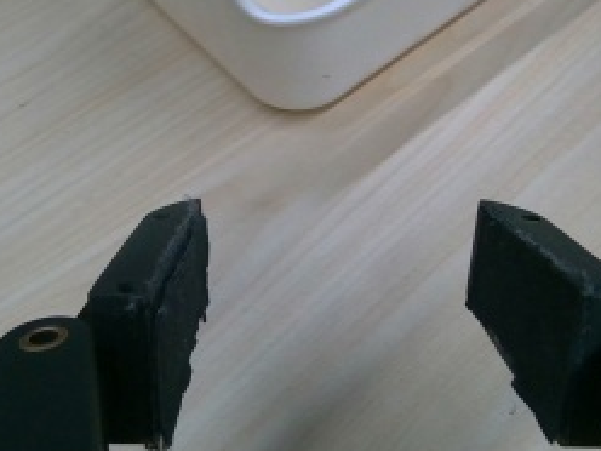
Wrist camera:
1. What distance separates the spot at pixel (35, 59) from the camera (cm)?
21.6
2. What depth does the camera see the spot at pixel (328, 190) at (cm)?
17.5
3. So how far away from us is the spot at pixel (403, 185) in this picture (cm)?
17.3
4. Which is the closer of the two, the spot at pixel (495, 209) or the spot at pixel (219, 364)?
spot at pixel (495, 209)
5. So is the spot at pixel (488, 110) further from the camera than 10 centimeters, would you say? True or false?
True.
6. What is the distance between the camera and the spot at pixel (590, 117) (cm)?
18.0
